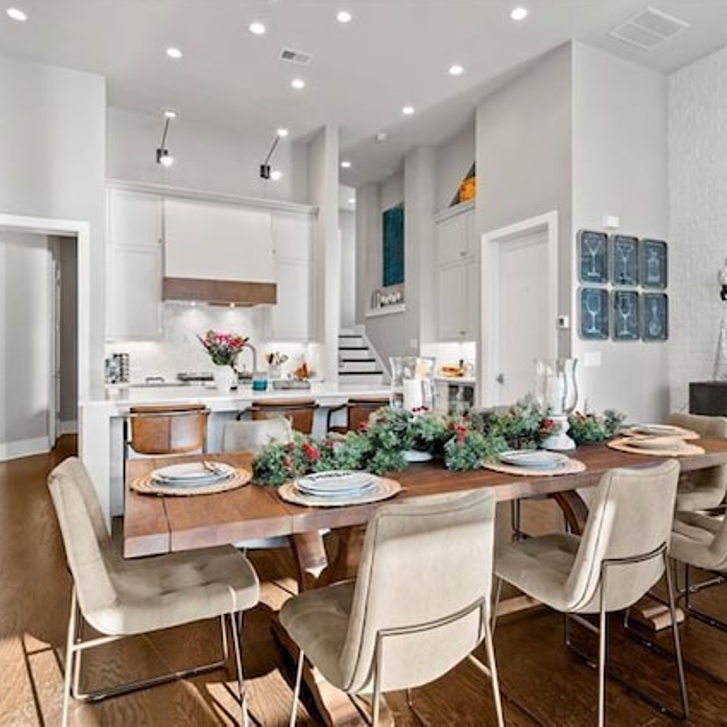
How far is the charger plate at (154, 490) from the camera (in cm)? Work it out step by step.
Opposite edges: (130, 489), (251, 478)
Actual size ≈ 37.4 cm
Size in pixels = √((251 - 130)² + (489 - 478)²) = 121 px
Focal length ≈ 570 px
Distance = focal length · actual size / size in pixels = 570 · 37.4 / 121 = 176.2 cm
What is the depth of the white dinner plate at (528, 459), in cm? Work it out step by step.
Opposite edges: (497, 457), (567, 460)
Actual size ≈ 24.9 cm
Size in pixels = √((567 - 497)² + (460 - 457)²) = 70 px
Distance = focal length · actual size / size in pixels = 570 · 24.9 / 70 = 202.8 cm
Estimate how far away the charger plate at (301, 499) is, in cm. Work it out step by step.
Opposite edges: (279, 496), (402, 489)
Actual size ≈ 35.3 cm
Size in pixels = √((402 - 279)² + (496 - 489)²) = 123 px
Distance = focal length · actual size / size in pixels = 570 · 35.3 / 123 = 163.6 cm
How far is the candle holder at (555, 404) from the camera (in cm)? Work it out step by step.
Opposite edges: (556, 360), (556, 451)
Actual size ≈ 38.8 cm
Size in pixels = 451 - 360 = 91 px
Distance = focal length · actual size / size in pixels = 570 · 38.8 / 91 = 243.0 cm
